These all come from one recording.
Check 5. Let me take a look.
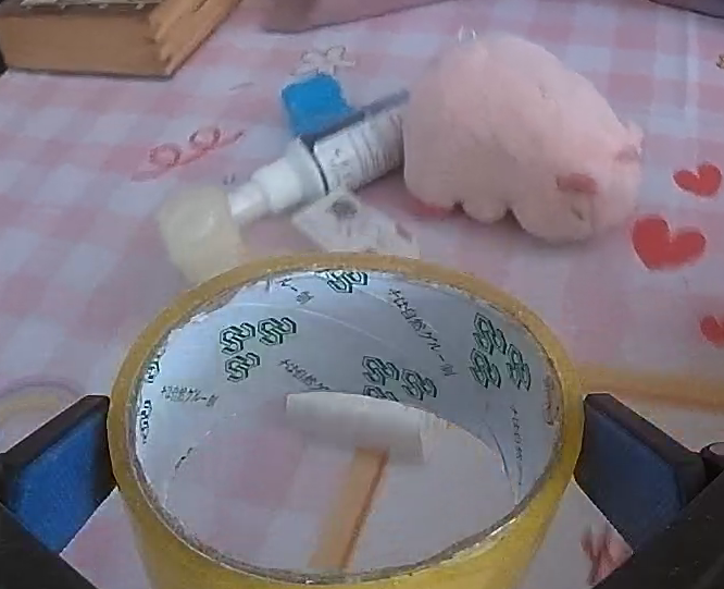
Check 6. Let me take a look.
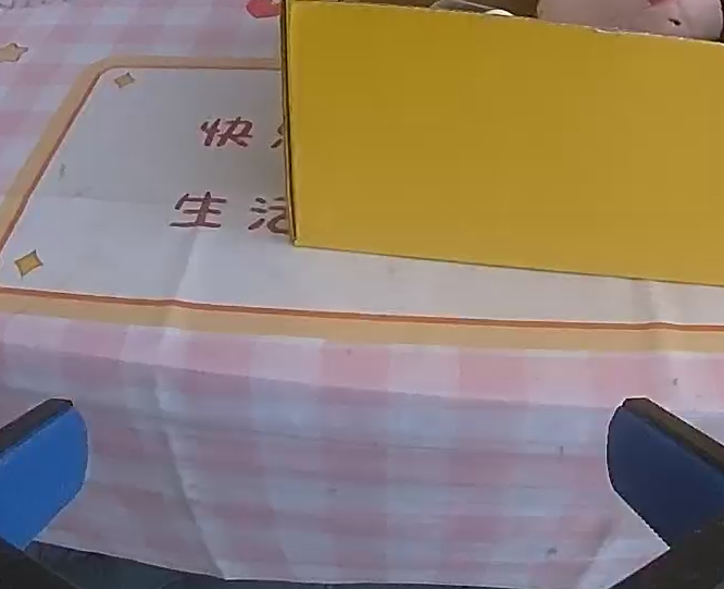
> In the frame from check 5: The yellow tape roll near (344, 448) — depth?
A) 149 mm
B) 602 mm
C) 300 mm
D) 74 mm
C)
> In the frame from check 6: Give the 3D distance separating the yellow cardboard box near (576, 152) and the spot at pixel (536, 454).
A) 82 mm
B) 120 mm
B)
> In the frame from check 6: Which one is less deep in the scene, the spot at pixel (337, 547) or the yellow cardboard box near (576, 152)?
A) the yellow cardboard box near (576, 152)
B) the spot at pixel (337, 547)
A)
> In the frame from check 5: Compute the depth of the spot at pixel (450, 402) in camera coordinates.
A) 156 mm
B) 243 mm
A)
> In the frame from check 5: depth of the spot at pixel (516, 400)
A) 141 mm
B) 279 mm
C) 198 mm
A)
